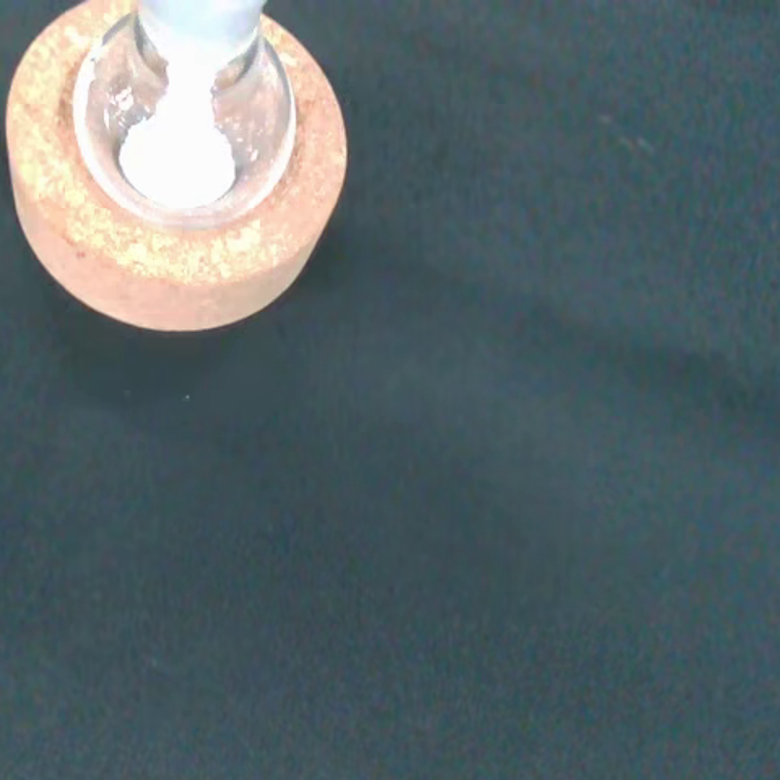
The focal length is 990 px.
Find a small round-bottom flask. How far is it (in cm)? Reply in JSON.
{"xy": [184, 101], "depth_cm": 20.7}
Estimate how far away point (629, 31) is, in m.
0.31
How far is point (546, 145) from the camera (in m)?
0.29
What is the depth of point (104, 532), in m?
0.23
